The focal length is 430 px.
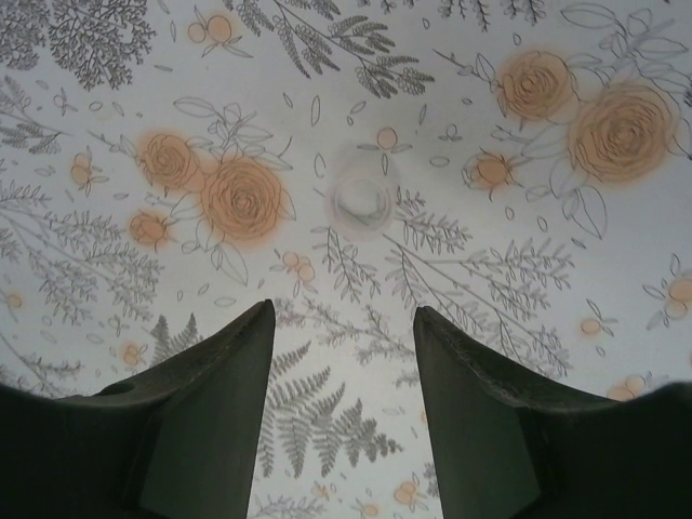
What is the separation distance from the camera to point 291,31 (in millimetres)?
185

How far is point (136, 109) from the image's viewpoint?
207 mm

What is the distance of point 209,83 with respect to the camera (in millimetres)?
198

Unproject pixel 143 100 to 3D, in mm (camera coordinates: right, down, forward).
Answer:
(-99, -77, 205)

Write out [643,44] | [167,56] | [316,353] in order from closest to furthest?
[643,44], [167,56], [316,353]

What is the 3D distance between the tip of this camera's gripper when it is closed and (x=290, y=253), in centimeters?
7.6

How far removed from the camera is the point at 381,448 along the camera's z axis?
24.4cm

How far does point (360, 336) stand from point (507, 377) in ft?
0.480

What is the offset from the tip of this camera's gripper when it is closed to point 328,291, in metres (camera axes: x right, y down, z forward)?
(-0.009, -0.002, 0.070)

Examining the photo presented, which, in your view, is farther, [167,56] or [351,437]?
[351,437]

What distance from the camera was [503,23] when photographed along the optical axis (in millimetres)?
172

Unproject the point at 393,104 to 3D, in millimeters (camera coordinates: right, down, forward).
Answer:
(20, -68, 188)

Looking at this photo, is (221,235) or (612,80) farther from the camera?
(221,235)

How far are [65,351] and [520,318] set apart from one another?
26.6cm

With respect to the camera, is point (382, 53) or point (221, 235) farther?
point (221, 235)

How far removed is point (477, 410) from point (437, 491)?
0.205 metres

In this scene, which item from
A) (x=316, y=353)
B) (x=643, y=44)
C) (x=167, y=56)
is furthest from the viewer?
(x=316, y=353)

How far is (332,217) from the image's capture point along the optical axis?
20.8cm

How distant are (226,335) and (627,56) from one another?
0.185 meters

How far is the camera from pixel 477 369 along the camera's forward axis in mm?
87

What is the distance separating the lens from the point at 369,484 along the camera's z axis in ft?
0.833

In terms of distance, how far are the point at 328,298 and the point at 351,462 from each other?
105 millimetres

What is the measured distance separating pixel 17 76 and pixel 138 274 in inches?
4.49

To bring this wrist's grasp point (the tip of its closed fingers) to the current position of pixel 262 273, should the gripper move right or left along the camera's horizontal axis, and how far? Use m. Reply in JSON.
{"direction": "left", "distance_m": 0.043}

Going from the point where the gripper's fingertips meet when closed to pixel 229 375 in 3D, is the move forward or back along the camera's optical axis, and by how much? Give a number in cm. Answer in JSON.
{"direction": "back", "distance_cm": 5.6}

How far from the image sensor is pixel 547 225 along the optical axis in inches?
7.59

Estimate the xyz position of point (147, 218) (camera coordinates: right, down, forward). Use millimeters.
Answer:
(-106, -21, 224)
